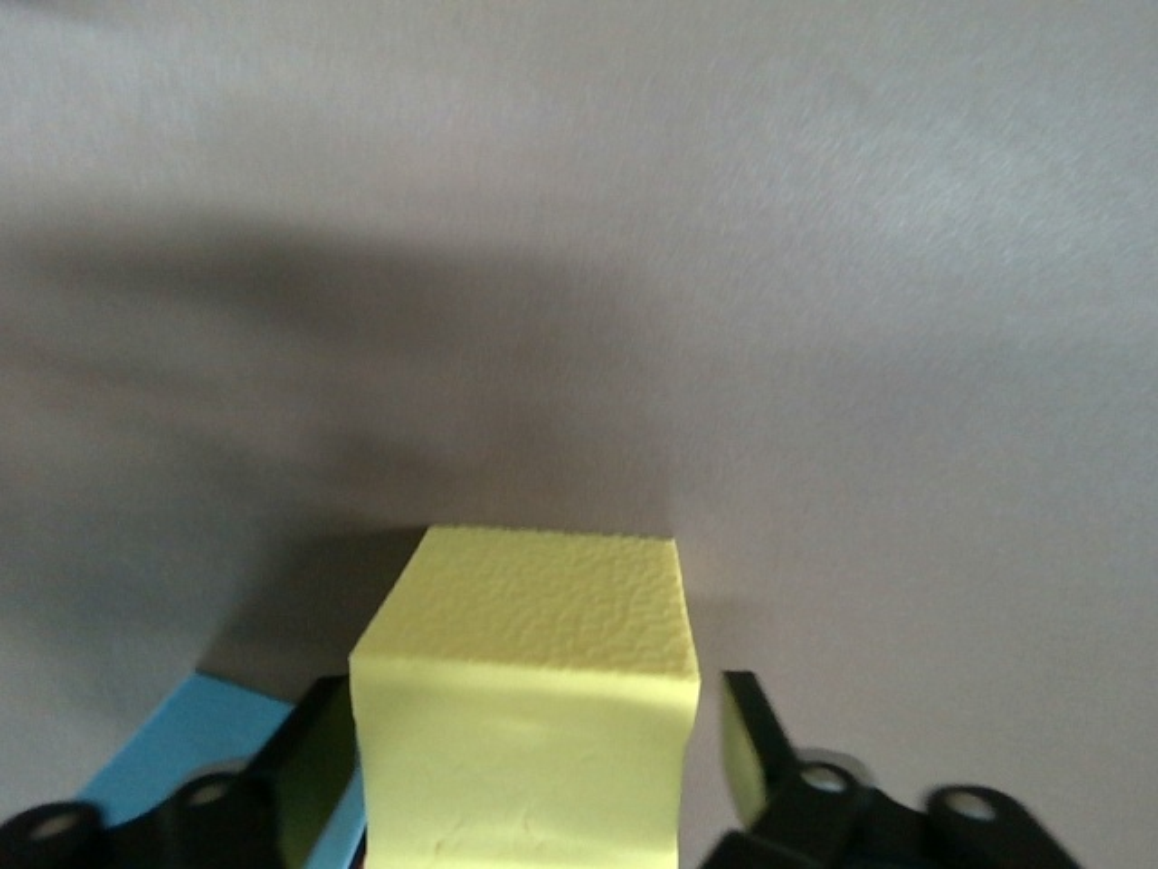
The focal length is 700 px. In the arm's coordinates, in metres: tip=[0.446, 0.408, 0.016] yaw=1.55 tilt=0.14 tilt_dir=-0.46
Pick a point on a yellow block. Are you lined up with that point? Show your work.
Yellow block: pixel (525, 674)
Where the gripper would land: (537, 692)
Offset right in the picture ≈ 0.003 m
Offset up in the picture ≈ 0.031 m
Picture right, in the arm's axes = (cos(yaw), sin(yaw)) = (cos(1.55), sin(1.55)) = (0.021, 1.000)
Picture up, in the arm's axes = (-sin(yaw), cos(yaw)) = (-1.000, 0.021)
Move = offset right × picture right + offset up × picture up = 0.003 × (0.021, 1.000) + 0.031 × (-1.000, 0.021) = (-0.031, 0.004) m
Goal = tip + move = (0.446, 0.408) + (-0.031, 0.004) = (0.415, 0.412) m
Distance to move = √((-0.031)² + 0.004²) = 0.031 m
Lined up (within 0.02 m)? 0.031 ≥ 0.02, so no
